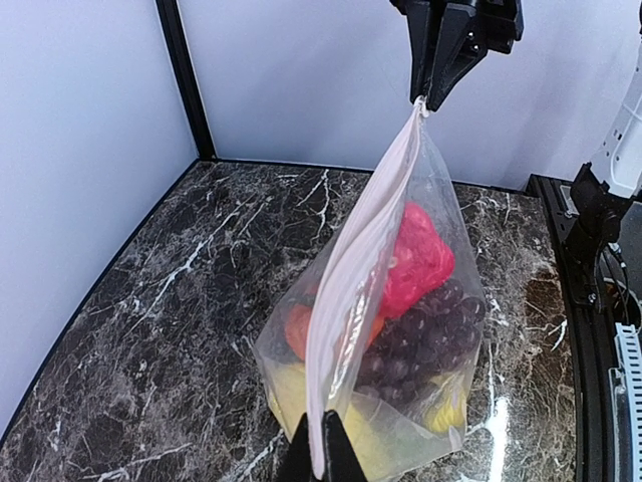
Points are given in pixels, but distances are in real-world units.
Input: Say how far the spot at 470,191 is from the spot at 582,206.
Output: My estimate is 22.3 cm.
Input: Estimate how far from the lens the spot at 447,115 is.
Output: Close to 57.2 cm.
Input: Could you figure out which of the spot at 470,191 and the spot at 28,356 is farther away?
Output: The spot at 470,191, it's more distant.
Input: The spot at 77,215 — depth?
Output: 46.9 cm, roughly.
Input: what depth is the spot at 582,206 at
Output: The depth is 36.2 cm.
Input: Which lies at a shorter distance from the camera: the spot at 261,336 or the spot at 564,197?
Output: Closer: the spot at 261,336
